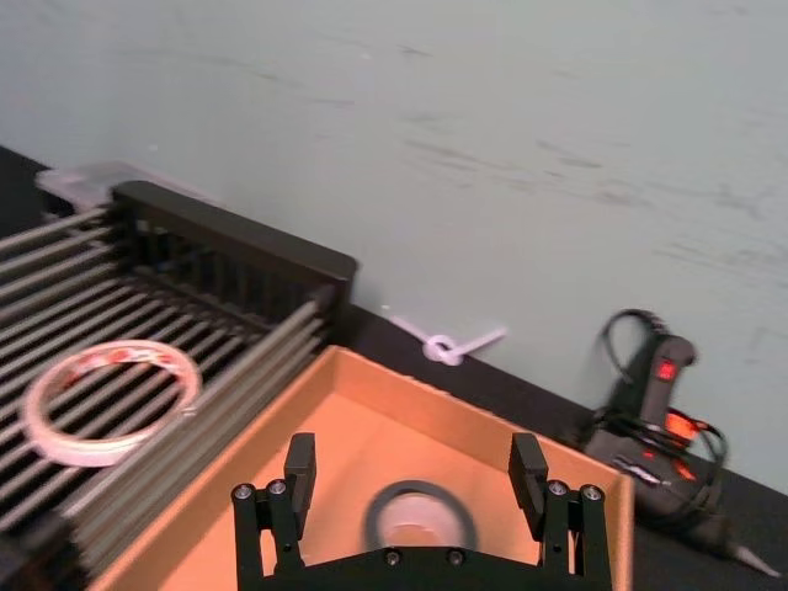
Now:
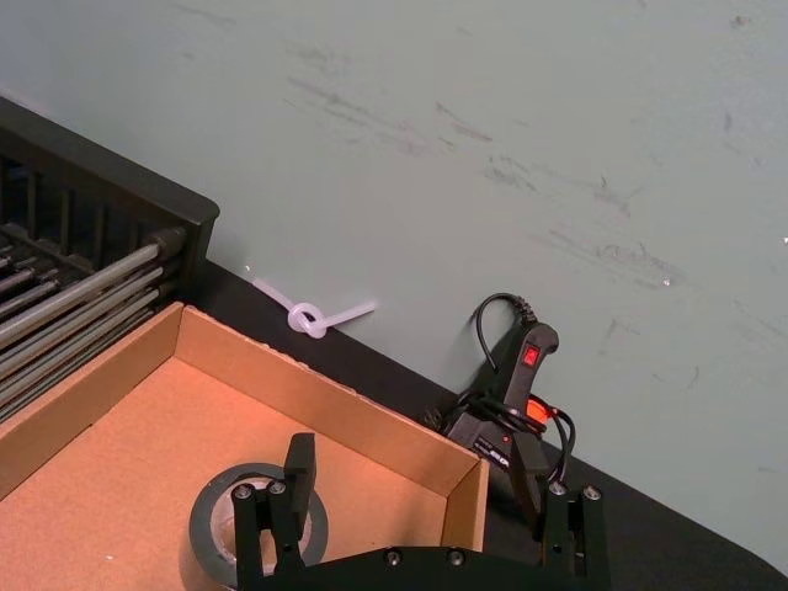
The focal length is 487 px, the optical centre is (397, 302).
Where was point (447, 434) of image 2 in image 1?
[585, 450]
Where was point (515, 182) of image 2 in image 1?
[628, 202]
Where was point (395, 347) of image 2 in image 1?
[528, 369]
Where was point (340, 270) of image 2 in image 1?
[468, 301]
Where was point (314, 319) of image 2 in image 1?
[449, 348]
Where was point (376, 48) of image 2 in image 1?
[478, 102]
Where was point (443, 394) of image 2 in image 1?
[579, 412]
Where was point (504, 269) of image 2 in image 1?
[628, 285]
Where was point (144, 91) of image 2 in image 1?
[290, 171]
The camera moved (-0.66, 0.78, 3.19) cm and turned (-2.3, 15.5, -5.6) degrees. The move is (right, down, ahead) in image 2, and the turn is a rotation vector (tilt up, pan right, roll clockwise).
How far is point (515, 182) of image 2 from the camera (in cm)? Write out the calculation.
In image 1: (628, 202)
Lens distortion: small
With the camera's turn undone = (628, 202) rotated by (2.3, -15.5, 5.6) degrees = (492, 206)
Shift in y = 206 - 182 = 24 px
Pixels from centre = 206 - 302 = -96 px
Depth = (focal length * move down - pixels from centre * move ahead) / shift = (487 * 0.78 - (-96) * 3.19) / 24 = (379.86 - (-306.24)) / 24 = 686.1 / 24 = 28.6 cm
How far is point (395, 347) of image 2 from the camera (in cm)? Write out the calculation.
In image 1: (528, 369)
Lens distortion: small
With the camera's turn undone = (528, 369) rotated by (2.3, -15.5, 5.6) degrees = (387, 353)
Shift in x = 387 - 395 = -8 px, too small to triangulate
Depth by eye ~ 37.3 cm
